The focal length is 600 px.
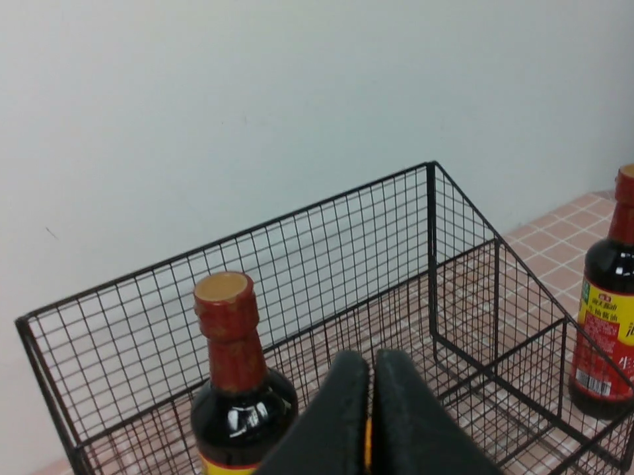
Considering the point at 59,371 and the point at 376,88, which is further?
the point at 376,88

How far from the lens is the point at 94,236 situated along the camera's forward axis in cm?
53.8

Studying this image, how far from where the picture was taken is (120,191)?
535mm

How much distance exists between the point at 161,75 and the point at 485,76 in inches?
15.85

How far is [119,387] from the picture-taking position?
60.3 centimetres

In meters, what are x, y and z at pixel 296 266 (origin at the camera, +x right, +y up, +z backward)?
(-0.023, -0.034, -0.685)

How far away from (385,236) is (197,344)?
26.5cm

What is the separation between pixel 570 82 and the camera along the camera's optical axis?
82.0 cm

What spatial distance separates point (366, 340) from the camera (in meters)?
0.717

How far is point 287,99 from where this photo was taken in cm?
59.2

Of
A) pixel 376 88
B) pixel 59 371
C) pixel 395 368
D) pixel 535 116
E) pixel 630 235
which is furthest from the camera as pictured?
pixel 535 116

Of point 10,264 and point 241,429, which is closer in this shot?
point 241,429

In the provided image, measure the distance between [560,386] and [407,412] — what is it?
54.8 cm

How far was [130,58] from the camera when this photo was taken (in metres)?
0.502

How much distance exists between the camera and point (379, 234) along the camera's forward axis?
29.32 inches

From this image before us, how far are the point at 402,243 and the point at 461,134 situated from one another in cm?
15.6

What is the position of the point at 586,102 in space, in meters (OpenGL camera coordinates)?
(0.395, 0.199, -0.857)

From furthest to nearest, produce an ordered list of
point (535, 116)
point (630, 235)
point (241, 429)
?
1. point (535, 116)
2. point (630, 235)
3. point (241, 429)

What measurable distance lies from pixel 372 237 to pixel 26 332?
434mm

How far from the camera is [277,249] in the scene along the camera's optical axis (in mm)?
657

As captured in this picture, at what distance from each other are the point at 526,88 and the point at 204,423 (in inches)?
24.68

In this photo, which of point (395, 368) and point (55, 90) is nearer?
point (395, 368)

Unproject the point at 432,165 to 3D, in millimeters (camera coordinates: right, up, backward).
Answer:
(109, 67, -554)
